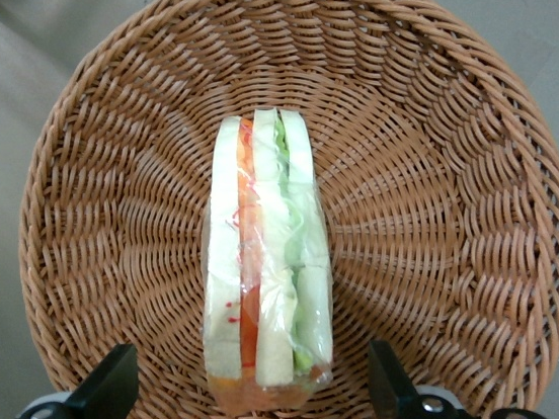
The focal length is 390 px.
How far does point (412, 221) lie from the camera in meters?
0.228

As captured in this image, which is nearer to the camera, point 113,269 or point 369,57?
point 369,57

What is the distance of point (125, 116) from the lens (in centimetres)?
24.7

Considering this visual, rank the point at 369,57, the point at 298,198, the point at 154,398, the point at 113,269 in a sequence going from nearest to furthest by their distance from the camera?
the point at 298,198
the point at 369,57
the point at 154,398
the point at 113,269

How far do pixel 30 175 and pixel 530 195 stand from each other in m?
0.268

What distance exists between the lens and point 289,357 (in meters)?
0.132

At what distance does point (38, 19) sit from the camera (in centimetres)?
29.8

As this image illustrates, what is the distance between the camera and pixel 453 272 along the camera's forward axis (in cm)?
22.1

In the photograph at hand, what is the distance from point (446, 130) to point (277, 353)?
0.507 ft

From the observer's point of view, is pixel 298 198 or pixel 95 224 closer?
pixel 298 198

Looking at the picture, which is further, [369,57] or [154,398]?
[154,398]

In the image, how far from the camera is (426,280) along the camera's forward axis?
0.225 m

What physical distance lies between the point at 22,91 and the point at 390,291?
0.306 meters

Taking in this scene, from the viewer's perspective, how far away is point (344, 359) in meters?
0.235

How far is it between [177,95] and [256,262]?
0.151 m

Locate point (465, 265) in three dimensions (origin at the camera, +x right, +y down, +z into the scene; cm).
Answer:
(10.4, 3.1, 21.9)

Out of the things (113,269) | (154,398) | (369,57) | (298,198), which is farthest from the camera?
(113,269)

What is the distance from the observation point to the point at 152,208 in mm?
259

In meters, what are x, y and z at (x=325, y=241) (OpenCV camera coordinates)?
(0.020, 0.014, 0.169)

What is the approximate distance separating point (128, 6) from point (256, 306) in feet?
0.830

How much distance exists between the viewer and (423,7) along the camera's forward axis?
0.608 feet

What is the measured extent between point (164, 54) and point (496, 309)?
229mm

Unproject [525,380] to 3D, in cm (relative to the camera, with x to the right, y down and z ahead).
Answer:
(11.2, 7.8, 17.9)
